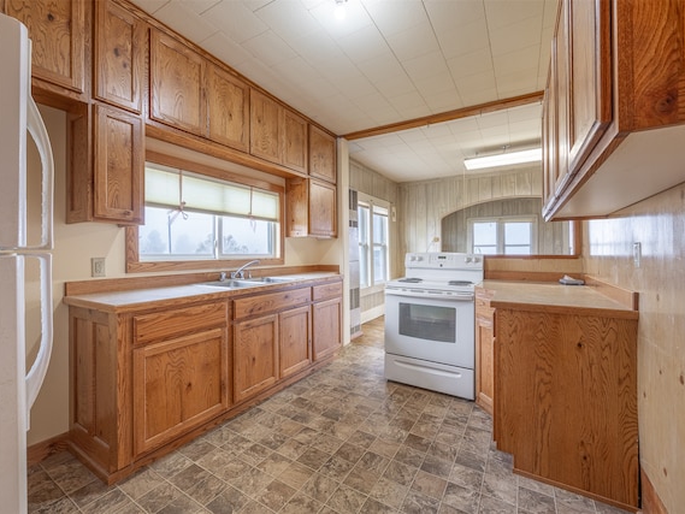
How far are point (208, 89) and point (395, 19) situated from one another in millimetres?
1388

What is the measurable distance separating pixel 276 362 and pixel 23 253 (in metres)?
2.07

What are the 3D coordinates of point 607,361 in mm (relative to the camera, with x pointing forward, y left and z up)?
(1526, -1256, -496)

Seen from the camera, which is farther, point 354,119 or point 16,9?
point 354,119

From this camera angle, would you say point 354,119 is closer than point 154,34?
No

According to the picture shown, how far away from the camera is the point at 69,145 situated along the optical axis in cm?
187

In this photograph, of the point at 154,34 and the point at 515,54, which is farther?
the point at 515,54

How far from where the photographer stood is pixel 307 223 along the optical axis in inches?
135

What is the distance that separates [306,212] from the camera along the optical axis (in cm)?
344

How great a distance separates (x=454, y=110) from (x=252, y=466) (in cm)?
347

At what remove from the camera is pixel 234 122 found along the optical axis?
100 inches

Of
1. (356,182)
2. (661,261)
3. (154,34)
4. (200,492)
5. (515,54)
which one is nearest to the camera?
(661,261)

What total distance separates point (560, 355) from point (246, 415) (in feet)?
6.66

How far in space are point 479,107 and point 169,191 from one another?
2.95m

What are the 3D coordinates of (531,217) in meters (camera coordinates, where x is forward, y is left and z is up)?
(7.00, -4.12, 0.87)

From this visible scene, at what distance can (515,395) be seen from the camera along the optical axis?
1.70 m

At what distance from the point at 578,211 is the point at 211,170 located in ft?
8.81

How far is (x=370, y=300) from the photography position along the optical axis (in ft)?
17.9

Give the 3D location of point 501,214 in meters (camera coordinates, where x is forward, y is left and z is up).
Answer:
(7.31, -3.62, 0.96)

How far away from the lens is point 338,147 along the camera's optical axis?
395cm

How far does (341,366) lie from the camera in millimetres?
3297

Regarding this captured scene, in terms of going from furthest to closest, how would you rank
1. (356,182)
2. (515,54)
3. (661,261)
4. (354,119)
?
(356,182), (354,119), (515,54), (661,261)

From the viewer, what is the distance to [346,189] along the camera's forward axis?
400cm
